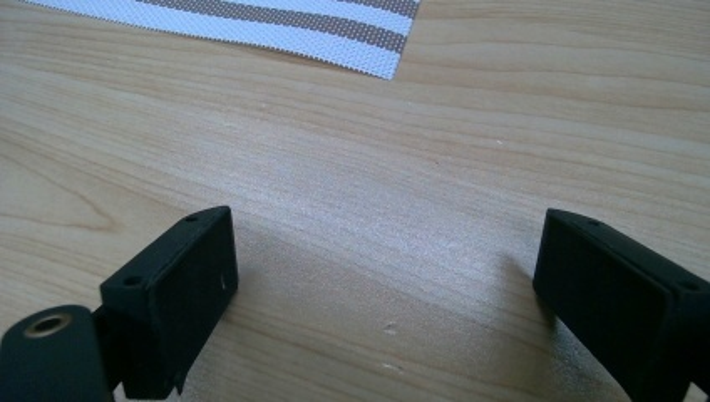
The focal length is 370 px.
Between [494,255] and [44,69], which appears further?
[44,69]

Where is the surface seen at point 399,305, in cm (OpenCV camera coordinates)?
(1.2, 2.9, 10.0)

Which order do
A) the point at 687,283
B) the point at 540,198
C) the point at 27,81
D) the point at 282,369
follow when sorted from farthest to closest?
1. the point at 27,81
2. the point at 540,198
3. the point at 282,369
4. the point at 687,283

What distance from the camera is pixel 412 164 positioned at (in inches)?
4.79

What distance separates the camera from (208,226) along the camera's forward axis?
7.5cm

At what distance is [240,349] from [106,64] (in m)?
0.125

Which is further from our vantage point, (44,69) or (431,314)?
(44,69)

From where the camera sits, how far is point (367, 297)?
0.101 m

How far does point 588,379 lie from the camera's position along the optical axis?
9.2 cm

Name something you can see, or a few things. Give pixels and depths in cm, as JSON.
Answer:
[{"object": "placemat", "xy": [369, 42], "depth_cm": 14.8}]

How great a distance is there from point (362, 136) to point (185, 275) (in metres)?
0.079

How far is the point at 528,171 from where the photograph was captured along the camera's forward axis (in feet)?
0.395

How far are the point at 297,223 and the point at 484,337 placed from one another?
0.062 m

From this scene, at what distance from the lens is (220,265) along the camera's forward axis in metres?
0.079

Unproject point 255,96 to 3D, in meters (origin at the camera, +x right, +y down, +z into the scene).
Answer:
(-0.037, -0.039, 0.136)

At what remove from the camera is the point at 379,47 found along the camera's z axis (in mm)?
147

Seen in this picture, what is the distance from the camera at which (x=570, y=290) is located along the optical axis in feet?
0.252

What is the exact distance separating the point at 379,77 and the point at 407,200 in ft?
0.175
